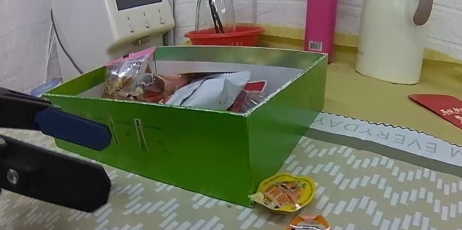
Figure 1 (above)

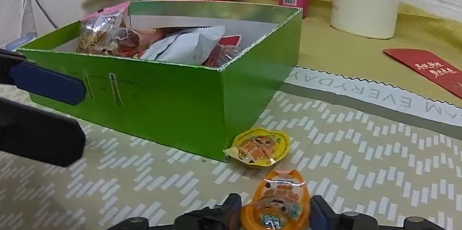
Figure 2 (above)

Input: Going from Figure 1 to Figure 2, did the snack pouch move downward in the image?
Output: no
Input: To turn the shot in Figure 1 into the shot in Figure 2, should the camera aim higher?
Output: no
